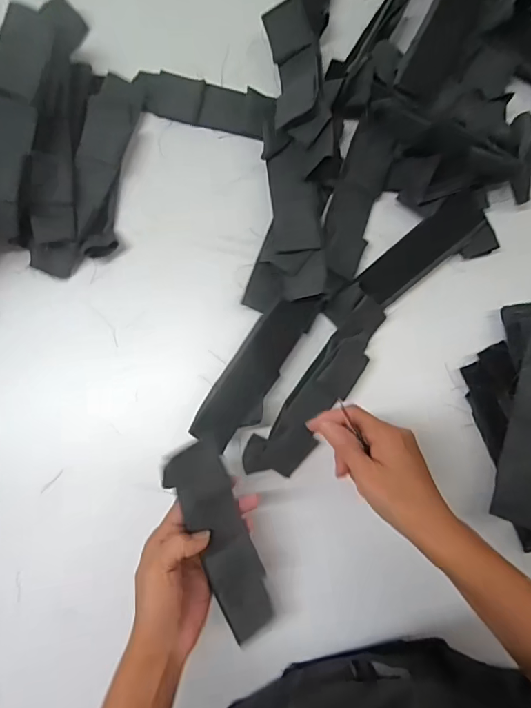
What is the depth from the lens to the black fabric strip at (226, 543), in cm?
37.7
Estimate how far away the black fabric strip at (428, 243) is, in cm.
47.5
